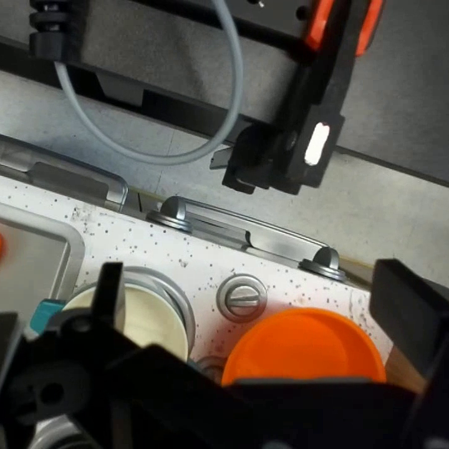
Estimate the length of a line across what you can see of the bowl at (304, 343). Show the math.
True span ≈ 13.1 cm
Opposite edges: (234, 346), (374, 344)
Span in pixels = √((374 − 234)² + (346 − 344)²) = 140 px
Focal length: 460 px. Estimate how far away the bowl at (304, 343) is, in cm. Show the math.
Depth = focal length × true span / span in pixels = 460 × 13.1 / 140 = 43.0 cm
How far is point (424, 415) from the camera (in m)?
0.074
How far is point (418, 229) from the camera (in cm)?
105.1
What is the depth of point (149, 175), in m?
0.984
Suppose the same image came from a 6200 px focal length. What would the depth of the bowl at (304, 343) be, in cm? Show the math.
Depth = focal length × true span / span in pixels = 6200 × 13.1 / 140 = 580.1 cm
